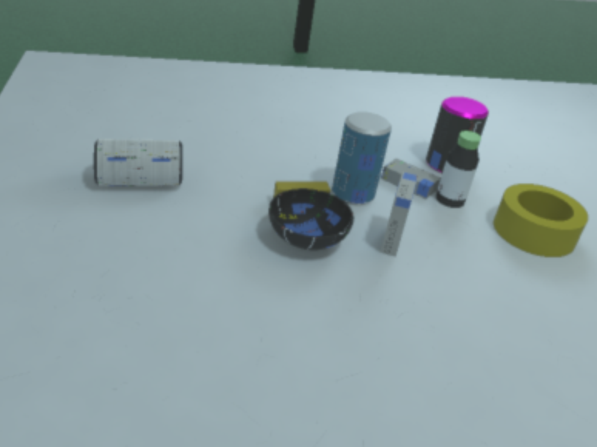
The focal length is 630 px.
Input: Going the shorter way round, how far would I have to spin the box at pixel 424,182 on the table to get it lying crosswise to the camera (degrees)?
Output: 36 degrees
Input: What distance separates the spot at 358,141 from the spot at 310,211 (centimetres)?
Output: 12 centimetres
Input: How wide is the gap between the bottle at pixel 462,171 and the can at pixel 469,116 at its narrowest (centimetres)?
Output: 5 centimetres
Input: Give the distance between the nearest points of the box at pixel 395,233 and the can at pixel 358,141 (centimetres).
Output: 5 centimetres
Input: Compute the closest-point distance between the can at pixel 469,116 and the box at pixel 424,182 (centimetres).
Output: 5 centimetres
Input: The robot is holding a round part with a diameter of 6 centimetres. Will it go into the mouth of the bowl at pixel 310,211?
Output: Yes
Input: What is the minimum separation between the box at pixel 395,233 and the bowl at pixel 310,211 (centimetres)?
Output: 4 centimetres
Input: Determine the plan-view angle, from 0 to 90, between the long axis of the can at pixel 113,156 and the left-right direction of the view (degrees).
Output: 11 degrees
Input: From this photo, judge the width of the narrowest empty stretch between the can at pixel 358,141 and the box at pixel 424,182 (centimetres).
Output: 4 centimetres
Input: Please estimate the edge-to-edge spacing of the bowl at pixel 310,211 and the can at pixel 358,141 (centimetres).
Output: 6 centimetres
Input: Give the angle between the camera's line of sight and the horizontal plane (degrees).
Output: 35 degrees
